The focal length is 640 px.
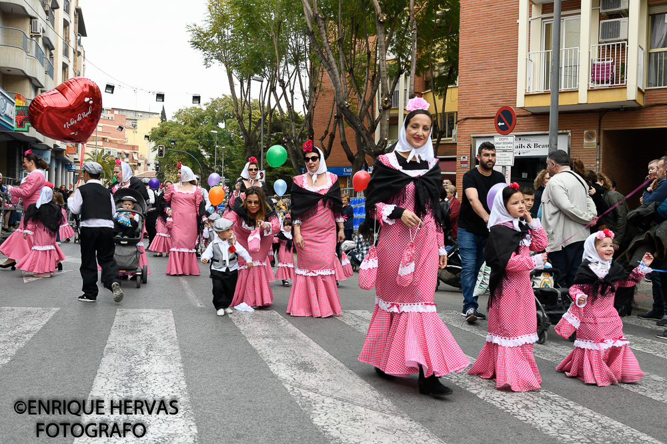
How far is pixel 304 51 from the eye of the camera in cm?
2986

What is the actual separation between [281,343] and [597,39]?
51.4 feet

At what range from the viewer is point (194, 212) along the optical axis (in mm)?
13250

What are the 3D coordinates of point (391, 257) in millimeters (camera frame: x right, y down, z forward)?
(465, 279, 5133)

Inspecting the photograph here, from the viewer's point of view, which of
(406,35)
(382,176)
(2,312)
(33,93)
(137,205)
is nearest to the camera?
(382,176)

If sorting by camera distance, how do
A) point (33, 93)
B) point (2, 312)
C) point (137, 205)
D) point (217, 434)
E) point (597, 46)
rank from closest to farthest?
point (217, 434), point (2, 312), point (137, 205), point (597, 46), point (33, 93)

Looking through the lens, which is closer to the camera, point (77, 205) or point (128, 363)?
point (128, 363)

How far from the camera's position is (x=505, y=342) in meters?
5.07

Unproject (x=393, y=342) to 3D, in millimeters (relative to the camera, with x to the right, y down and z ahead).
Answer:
(460, 917, 4910)

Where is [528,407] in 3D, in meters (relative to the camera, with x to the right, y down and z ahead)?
(1.38, 1.31, 4.56)

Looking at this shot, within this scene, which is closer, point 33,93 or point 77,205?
point 77,205

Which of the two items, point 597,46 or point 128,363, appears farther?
point 597,46

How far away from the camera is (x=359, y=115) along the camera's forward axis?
69.4 ft

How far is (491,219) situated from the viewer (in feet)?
17.7

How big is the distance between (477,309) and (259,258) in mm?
3057

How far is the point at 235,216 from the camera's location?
916 cm

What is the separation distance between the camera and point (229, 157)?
75250mm

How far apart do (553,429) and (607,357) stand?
5.53ft

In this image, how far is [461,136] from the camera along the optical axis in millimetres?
21234

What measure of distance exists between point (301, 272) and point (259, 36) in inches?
948

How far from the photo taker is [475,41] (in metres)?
20.7

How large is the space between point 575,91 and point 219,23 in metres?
21.0

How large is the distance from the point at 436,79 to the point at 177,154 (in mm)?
52872
